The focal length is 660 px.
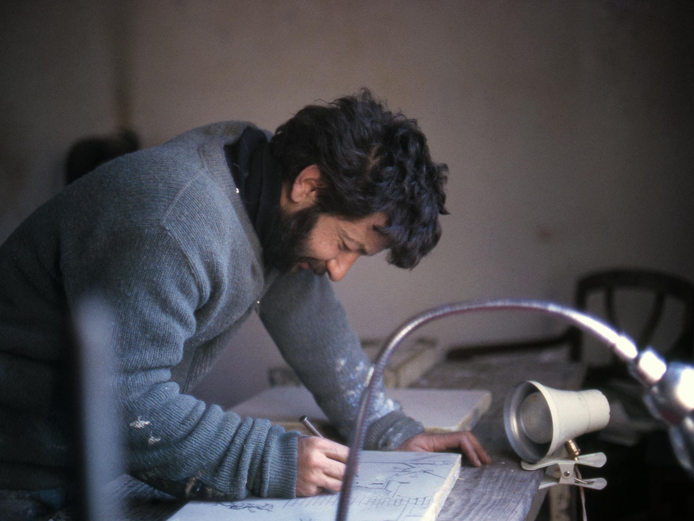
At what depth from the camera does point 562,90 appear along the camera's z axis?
312cm

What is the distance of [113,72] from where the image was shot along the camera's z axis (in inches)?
135

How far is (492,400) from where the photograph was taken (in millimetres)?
1725

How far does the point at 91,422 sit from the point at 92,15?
2.95m

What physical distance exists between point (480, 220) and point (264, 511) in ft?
8.07

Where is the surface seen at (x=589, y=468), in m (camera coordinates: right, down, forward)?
(0.83, 0.71, 2.28)

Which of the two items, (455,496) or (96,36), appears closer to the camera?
(455,496)

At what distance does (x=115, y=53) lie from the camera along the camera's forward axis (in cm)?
343

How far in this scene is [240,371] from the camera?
3479mm

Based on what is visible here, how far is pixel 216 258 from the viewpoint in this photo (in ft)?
3.51

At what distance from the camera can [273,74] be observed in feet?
11.1

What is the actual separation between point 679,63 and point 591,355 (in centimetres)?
139

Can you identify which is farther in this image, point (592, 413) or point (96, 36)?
point (96, 36)

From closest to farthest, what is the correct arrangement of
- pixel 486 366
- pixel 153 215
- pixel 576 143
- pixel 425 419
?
pixel 153 215, pixel 425 419, pixel 486 366, pixel 576 143

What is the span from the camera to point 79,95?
10.9ft

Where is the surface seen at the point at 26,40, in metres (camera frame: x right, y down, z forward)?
(-1.55, -1.06, 3.15)

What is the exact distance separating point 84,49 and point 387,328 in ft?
6.85

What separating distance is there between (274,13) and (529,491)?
9.33 ft

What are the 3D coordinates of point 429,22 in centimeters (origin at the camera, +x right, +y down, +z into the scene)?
(40, -115, 320)

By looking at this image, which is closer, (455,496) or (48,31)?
(455,496)

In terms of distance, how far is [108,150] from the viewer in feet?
10.7

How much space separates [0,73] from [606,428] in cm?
306

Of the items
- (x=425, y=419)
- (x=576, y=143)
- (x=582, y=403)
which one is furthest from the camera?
(x=576, y=143)
